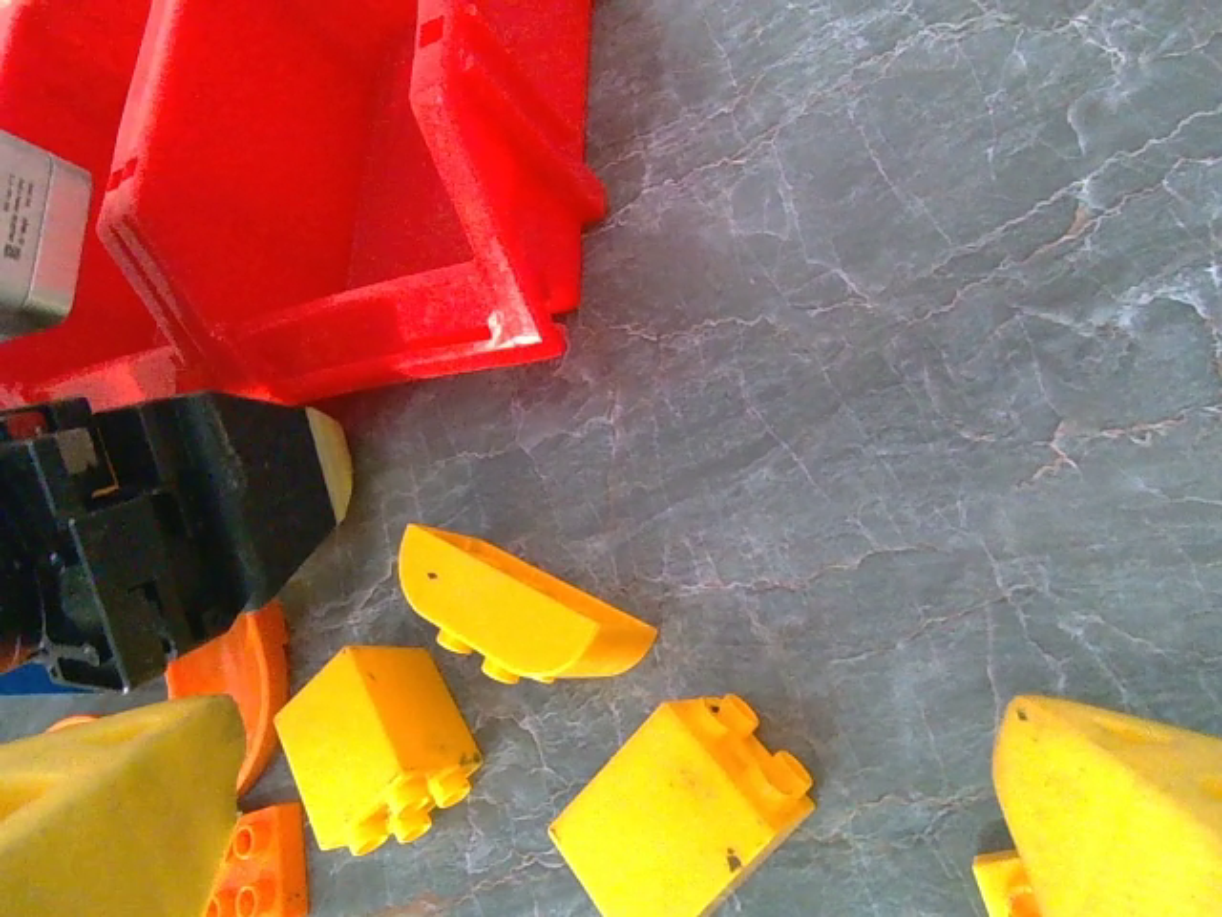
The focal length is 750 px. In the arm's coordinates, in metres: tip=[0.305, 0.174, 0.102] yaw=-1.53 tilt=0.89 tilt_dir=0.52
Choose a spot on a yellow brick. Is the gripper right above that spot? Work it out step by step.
Yellow brick: at (694, 801)
Spot straight below the gripper: (814, 714)
Error right in the image ~ -0.016 m
Error up in the image ~ -0.015 m
Image right, in the arm's axes = (cos(yaw), sin(yaw)) = (cos(-1.53), sin(-1.53)) = (0.041, -0.999)
Image up, in the arm's axes = (-sin(yaw), cos(yaw)) = (0.999, 0.041)
Move = error right * image right + error up * image up = -0.016 * (0.041, -0.999) + (-0.015) * (0.999, 0.041) = (-0.016, 0.015) m
New position = tip + move = (0.305, 0.174) + (-0.016, 0.015) = (0.289, 0.189) m
Length of the move = sqrt((-0.016)**2 + 0.015**2) = 0.022 m
Lined up (within 0.02 m)? 0.022 >= 0.02, so no
